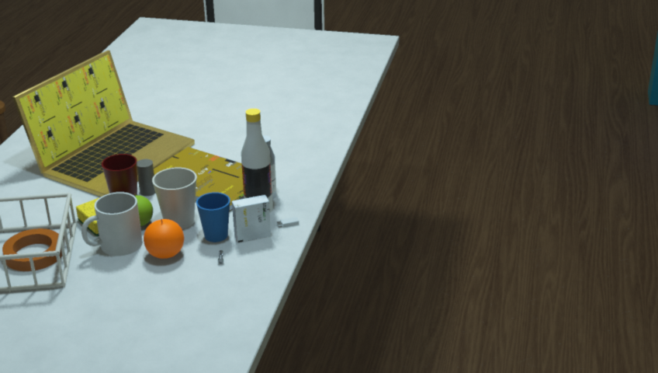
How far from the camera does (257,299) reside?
5.952ft

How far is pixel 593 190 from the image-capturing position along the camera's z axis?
363.5 centimetres

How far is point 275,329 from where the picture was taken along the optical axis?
296.9cm

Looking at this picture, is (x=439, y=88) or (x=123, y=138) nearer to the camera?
(x=123, y=138)

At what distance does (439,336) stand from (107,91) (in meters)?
1.24

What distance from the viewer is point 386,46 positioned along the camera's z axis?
2844 millimetres

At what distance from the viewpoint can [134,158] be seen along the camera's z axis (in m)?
2.06

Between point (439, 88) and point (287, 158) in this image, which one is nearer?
point (287, 158)

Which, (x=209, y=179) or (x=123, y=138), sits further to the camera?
(x=123, y=138)

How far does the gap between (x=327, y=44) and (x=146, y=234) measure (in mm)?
1139

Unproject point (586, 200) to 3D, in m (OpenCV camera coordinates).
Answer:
(0.941, 0.053, 3.575)

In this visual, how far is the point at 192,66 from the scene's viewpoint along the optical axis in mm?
2741

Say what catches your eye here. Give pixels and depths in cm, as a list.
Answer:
- box (251, 218): 195.8 cm
- cup (121, 173): 202.5 cm

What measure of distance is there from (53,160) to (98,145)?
0.12 meters

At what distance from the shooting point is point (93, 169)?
87.43 inches

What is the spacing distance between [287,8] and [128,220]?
5.507 feet

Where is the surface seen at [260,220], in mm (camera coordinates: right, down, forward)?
(-138, 68, 1967)

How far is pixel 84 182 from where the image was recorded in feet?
7.13
